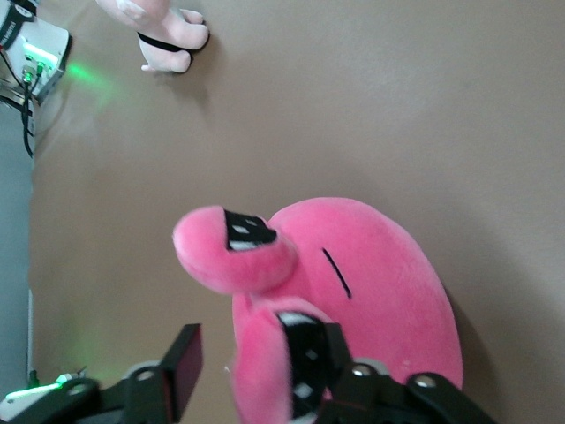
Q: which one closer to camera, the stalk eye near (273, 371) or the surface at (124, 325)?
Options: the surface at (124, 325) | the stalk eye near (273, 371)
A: the stalk eye near (273, 371)
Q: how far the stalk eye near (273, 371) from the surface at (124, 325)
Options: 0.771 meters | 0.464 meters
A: 0.464 meters
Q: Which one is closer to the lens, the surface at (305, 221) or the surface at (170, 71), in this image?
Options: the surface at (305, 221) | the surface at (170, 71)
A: the surface at (305, 221)
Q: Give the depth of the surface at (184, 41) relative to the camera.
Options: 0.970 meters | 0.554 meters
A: 0.554 meters
